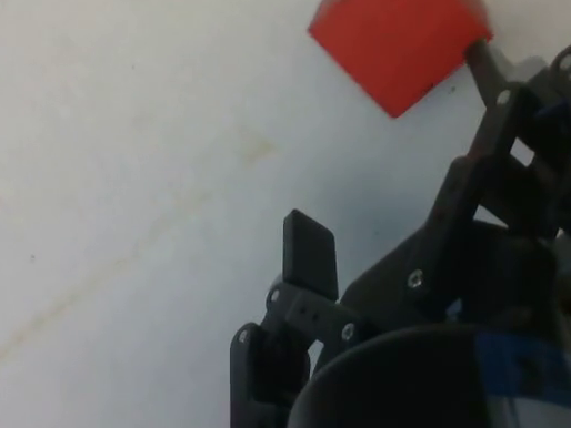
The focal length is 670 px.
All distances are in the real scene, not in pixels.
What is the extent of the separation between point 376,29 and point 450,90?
3.01 inches

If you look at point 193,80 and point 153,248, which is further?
point 153,248

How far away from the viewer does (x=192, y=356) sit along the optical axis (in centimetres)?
43.4

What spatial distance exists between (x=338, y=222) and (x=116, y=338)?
173mm

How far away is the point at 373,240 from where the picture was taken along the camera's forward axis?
0.365 meters

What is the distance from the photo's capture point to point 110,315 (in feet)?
1.397

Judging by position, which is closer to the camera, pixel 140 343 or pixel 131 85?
pixel 131 85

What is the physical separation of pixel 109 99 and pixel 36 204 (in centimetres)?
8.5

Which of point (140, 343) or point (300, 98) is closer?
point (300, 98)

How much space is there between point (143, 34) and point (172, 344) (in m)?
0.198

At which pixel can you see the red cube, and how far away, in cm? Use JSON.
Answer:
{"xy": [400, 27], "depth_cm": 25.0}

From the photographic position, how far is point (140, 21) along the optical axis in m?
0.323

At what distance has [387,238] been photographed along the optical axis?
363 mm

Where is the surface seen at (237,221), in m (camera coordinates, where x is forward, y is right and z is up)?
(0.373, -0.027, -0.004)

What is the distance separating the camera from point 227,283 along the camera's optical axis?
15.65 inches

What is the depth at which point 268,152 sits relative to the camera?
0.347 meters

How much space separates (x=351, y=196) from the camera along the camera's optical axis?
353 millimetres

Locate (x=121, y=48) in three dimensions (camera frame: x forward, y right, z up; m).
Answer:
(0.331, -0.078, 0.079)
